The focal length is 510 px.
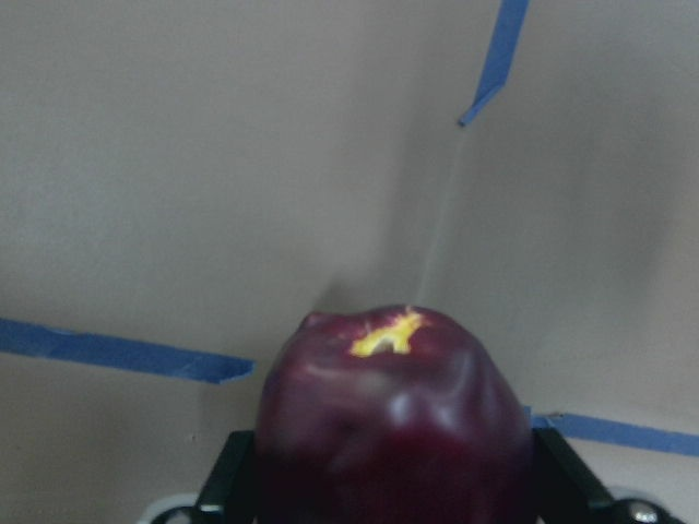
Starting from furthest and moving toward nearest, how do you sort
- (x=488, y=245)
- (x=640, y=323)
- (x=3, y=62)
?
1. (x=640, y=323)
2. (x=488, y=245)
3. (x=3, y=62)

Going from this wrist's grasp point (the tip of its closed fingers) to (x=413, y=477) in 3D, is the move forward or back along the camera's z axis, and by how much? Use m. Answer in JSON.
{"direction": "back", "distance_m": 0.021}

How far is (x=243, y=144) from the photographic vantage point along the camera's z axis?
16.0 centimetres

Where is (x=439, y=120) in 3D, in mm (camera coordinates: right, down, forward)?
(30, -49, 174)

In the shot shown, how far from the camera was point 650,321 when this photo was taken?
20.8 cm

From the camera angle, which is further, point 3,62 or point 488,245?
point 488,245

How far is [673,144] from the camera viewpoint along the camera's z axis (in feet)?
0.651

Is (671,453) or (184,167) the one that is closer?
(184,167)

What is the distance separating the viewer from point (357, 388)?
14.8cm

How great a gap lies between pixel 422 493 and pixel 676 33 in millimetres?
191

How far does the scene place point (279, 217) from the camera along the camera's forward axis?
0.545ft

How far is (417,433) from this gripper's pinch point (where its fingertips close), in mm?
22

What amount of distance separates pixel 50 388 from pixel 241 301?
64 mm

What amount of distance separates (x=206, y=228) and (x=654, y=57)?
176mm

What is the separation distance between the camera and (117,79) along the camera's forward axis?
14.9cm

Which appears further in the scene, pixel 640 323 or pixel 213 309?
pixel 640 323

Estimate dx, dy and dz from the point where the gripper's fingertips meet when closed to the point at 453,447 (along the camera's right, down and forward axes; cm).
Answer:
(1.6, -0.6, -1.8)

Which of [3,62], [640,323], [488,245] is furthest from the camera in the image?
[640,323]

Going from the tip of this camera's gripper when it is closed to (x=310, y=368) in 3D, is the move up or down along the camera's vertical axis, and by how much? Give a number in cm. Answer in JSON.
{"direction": "up", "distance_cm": 2.6}

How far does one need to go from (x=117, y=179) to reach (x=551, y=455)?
0.477 ft

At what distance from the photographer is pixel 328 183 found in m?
0.168

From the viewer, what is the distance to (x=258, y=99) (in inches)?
6.26

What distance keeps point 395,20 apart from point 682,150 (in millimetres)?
126

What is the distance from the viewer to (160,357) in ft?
0.536

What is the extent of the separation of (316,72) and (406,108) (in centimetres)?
3.2

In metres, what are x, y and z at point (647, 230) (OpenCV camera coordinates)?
(0.117, -0.013, 0.202)

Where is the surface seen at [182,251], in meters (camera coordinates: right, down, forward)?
(-0.054, -0.004, 0.160)
